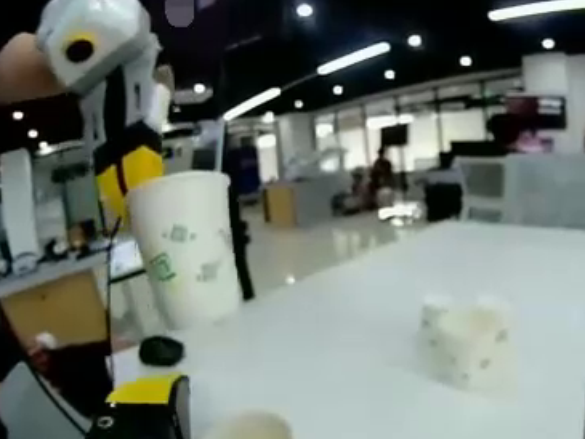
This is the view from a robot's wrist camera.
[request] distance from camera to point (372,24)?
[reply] The distance from the camera to point (372,24) is 151.8in.
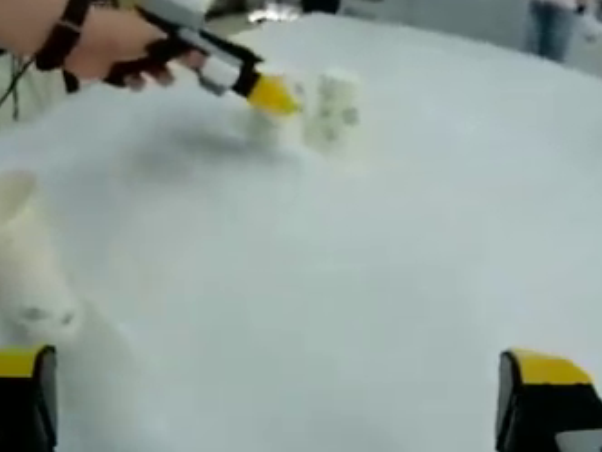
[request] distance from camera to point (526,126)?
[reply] The distance from the camera to point (526,126) is 18.5in.
